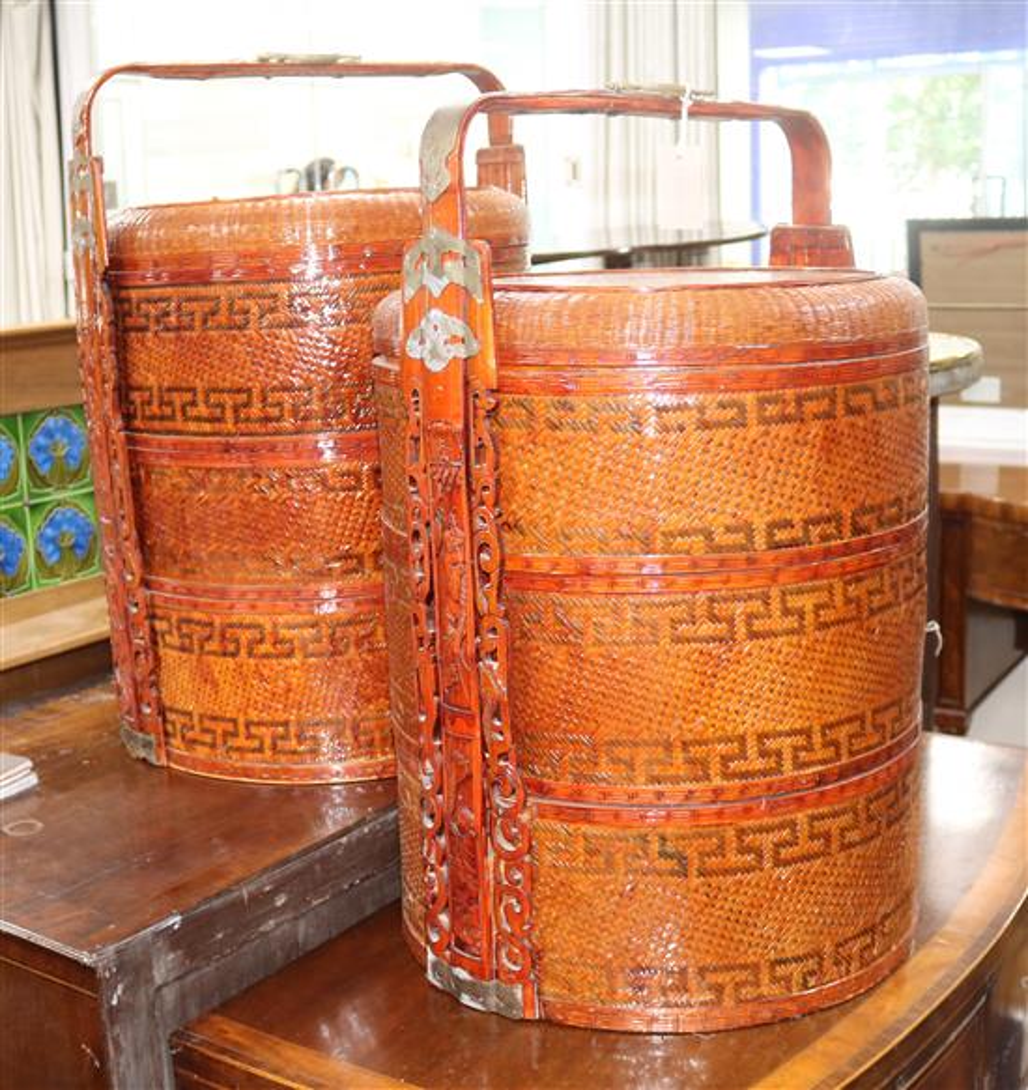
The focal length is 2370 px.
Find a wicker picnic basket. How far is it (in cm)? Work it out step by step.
Position in the image: (653, 616)
Endpoints: (638, 100), (668, 1027)
Apparent span = sqrt((668 - 638)^2 + (1027 - 100)^2) = 927 px
Real span: about 79.1 cm
Distance = focal length * real span / apparent span = 2370 * 79.1 / 927 = 202.2 cm
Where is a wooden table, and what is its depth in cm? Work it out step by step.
Position in the image: (645, 245)
Endpoints: (533, 255), (767, 232)
Apparent span = sqrt((767 - 533)^2 + (255 - 232)^2) = 235 px
Real span: about 45.0 cm
Distance = focal length * real span / apparent span = 2370 * 45.0 / 235 = 453.8 cm
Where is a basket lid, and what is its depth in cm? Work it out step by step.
Position in the image: (692, 316)
Endpoints: (374, 324), (924, 313)
Apparent span = sqrt((924 - 374)^2 + (324 - 313)^2) = 550 px
Real span: about 45.9 cm
Distance = focal length * real span / apparent span = 2370 * 45.9 / 550 = 197.8 cm
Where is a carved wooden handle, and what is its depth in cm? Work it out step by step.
Position in the image: (296, 70)
Endpoints: (79, 100), (498, 77)
Apparent span = sqrt((498 - 79)^2 + (100 - 77)^2) = 420 px
Real span: about 43.4 cm
Distance = focal length * real span / apparent span = 2370 * 43.4 / 420 = 244.9 cm
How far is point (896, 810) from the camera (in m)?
2.120
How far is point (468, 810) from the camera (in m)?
2.064
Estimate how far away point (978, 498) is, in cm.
417.3
